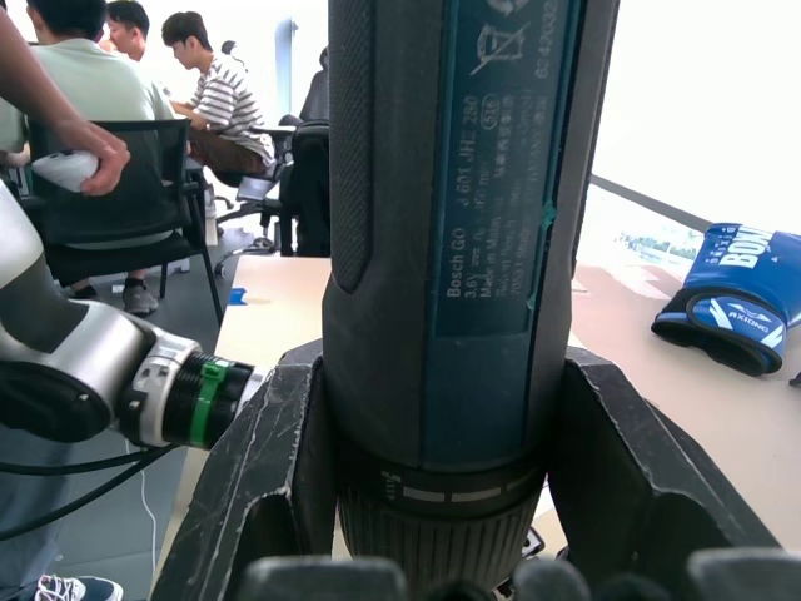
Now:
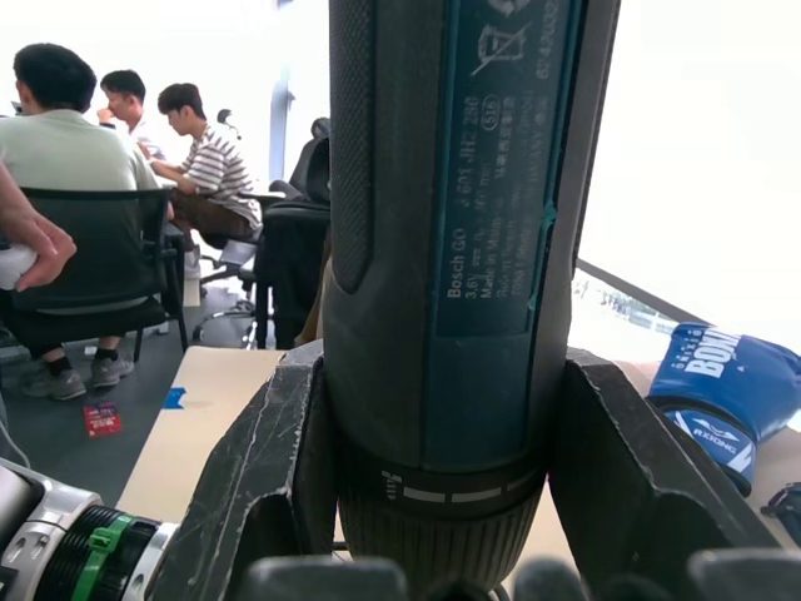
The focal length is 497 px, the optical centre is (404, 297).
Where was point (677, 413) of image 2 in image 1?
[713, 300]
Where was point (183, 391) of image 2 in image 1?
[243, 290]
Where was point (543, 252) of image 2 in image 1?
on the gripper
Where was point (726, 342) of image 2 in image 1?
[760, 236]
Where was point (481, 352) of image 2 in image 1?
on the gripper
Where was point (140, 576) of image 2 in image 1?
hidden
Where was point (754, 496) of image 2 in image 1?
[783, 370]
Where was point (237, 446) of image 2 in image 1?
on the gripper
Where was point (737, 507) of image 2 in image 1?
on the gripper
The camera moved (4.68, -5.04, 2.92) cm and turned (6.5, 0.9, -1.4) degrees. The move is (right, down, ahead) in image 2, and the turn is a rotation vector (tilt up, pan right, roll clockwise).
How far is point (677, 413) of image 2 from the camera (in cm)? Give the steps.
Match in image 1: (713, 300)
Lens distortion: small
Without the rotation = (713, 300) rotated by (-6.5, -0.9, 1.4) degrees = (704, 364)
Shift in y = 364 - 413 = -49 px
Pixels from centre = 364 - 297 = 67 px
Depth = (focal length * move down - pixels from centre * move ahead) / shift = (497 * (-5.04) - 67 * 2.92) / (-49) = (-2504.88 - 195.64) / (-49) = -2700.52 / (-49) = 55.1 cm
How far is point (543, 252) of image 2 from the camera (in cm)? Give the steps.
Match in image 1: it moves with the camera, so can't triangulate
Estimated depth ~ 6.1 cm
